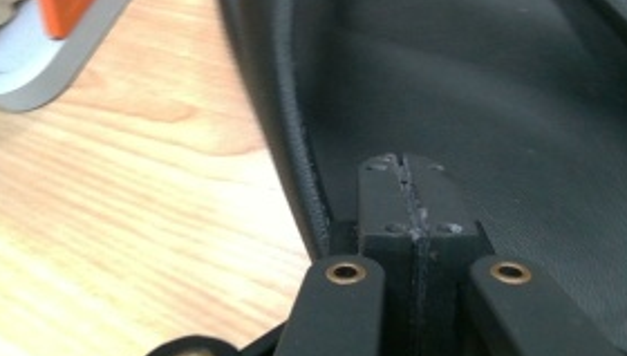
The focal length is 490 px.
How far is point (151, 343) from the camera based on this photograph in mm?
155

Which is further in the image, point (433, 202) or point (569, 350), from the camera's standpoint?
point (433, 202)

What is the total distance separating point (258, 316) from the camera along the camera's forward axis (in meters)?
0.149

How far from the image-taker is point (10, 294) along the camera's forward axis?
176 millimetres

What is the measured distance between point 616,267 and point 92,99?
19.0cm

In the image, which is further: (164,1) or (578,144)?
(164,1)

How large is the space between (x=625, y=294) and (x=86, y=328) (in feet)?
0.514

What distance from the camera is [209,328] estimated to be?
152 mm

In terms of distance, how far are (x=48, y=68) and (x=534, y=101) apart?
179 mm

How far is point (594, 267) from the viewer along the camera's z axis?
113mm

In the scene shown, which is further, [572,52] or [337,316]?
[572,52]

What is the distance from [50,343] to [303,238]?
89 millimetres

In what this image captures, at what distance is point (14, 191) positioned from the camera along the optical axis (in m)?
0.192

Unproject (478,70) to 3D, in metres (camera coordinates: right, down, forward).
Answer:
(0.056, -0.037, 0.160)

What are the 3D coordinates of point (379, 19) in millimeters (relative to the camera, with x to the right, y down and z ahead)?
(25, -59, 176)

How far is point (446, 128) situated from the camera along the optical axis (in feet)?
0.513

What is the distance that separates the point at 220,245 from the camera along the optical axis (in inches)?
6.35

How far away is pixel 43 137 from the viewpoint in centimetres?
19.9

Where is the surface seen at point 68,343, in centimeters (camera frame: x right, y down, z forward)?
(-7.7, 5.3, 16.3)

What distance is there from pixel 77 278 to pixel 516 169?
14.7cm

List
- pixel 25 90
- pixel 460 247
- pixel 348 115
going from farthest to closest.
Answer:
1. pixel 25 90
2. pixel 348 115
3. pixel 460 247

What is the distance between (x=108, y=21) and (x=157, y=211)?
91mm

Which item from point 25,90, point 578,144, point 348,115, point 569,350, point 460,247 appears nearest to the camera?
point 569,350
